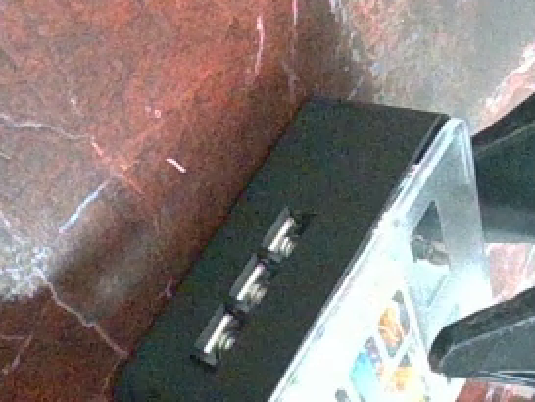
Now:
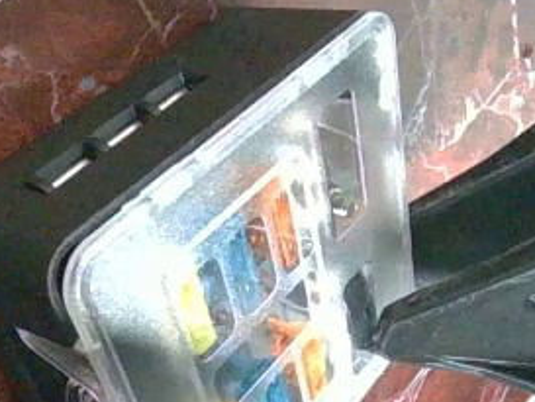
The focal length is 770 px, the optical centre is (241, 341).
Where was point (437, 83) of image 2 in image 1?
hidden
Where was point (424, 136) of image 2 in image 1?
hidden
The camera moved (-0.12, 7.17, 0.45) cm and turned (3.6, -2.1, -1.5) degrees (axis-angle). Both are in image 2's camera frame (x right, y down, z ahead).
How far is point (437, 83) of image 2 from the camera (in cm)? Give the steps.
In image 1: hidden, so can't triangulate
Estimated depth: about 24.0 cm
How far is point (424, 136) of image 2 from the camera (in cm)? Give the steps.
In image 1: hidden, so can't triangulate
Estimated depth: about 24.2 cm
